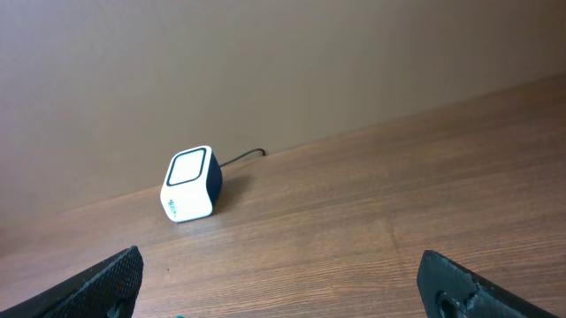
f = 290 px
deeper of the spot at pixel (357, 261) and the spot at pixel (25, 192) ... The spot at pixel (25, 192)
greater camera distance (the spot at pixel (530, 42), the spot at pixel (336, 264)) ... The spot at pixel (530, 42)
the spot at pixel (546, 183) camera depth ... 325 millimeters
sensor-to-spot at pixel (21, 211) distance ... 767 millimeters
